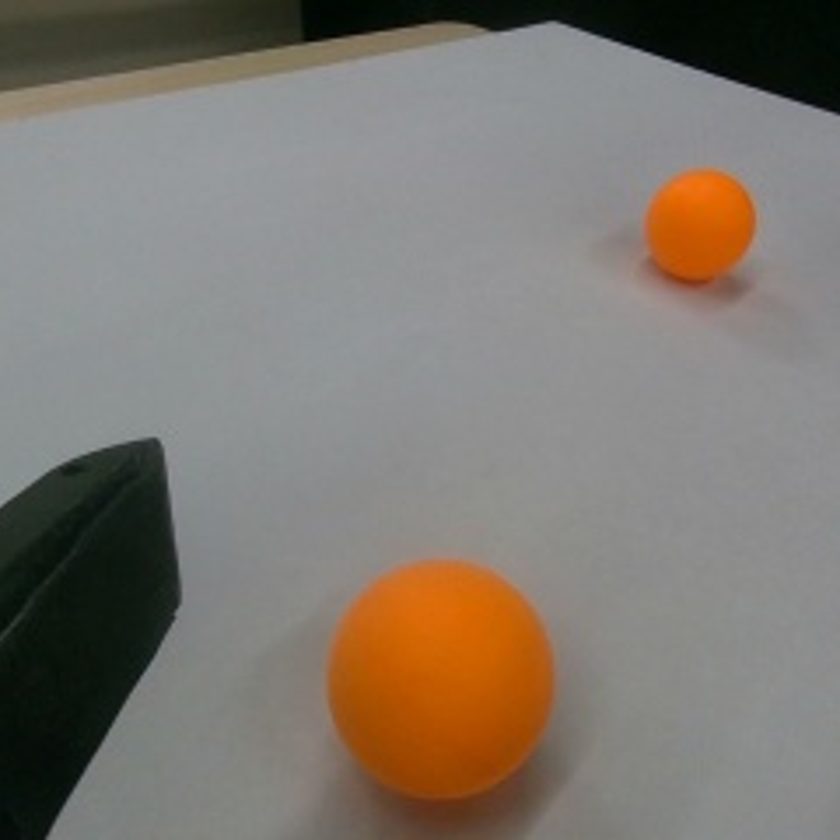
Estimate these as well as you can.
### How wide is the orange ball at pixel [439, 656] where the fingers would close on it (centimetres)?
approximately 3.7 centimetres

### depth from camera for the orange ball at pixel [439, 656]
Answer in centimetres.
approximately 12.1 centimetres

